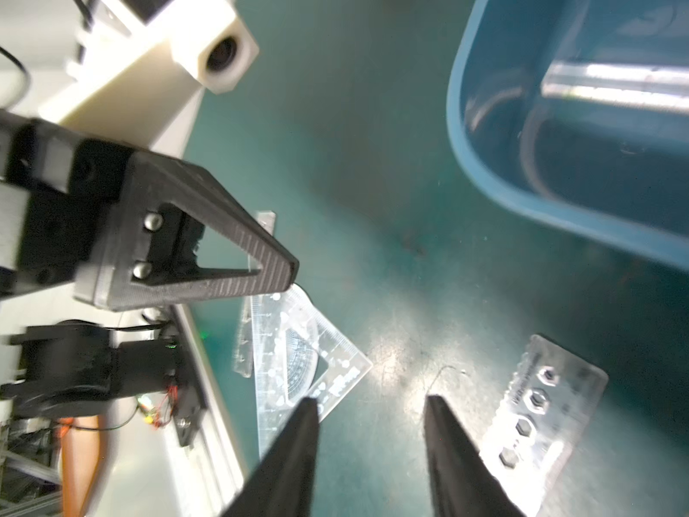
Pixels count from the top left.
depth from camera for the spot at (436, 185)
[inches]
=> 7.5 in
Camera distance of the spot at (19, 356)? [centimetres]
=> 27.7 cm
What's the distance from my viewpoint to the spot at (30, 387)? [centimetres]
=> 27.2 cm
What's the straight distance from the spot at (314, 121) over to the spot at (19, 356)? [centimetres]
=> 33.7 cm
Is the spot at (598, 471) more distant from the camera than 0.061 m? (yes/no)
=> Yes
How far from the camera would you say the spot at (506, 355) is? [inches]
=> 5.9 in
